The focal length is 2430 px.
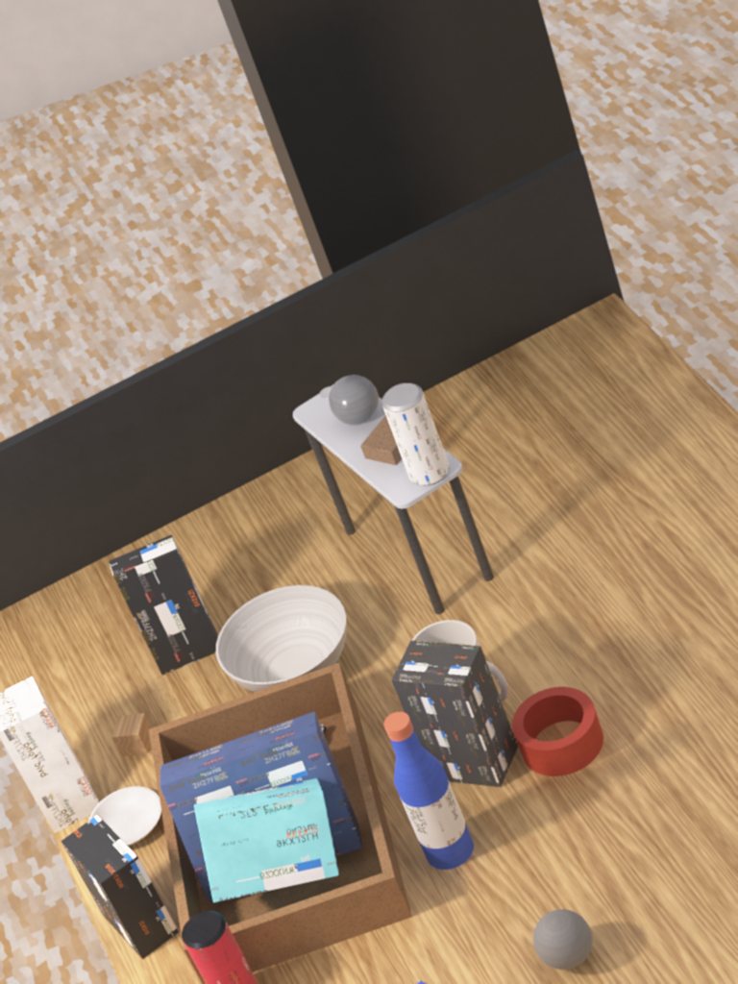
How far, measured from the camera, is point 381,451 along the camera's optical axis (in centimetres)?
314.2

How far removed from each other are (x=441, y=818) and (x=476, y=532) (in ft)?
1.603

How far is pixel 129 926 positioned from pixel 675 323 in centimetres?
211.1

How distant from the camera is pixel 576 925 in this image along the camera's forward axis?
270.3 centimetres

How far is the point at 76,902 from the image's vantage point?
3.951 m

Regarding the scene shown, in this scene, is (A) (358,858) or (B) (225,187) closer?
(A) (358,858)

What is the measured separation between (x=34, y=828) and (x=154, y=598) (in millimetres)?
1024

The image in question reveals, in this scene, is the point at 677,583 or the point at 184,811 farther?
the point at 677,583

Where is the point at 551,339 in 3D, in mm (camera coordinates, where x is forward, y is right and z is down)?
(3607, 271, -226)

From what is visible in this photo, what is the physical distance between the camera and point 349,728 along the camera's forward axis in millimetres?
3014

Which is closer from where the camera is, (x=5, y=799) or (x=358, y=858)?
(x=358, y=858)

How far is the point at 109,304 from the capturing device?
5.243m

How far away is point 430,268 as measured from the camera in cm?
349.1

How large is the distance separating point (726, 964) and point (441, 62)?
1656mm

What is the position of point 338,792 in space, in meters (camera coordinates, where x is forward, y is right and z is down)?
(2.906, -0.036, 0.360)

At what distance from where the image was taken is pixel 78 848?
9.487 feet

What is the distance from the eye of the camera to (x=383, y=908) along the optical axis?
2841 mm

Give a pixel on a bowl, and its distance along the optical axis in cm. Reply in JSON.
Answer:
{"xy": [282, 636], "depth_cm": 327.1}
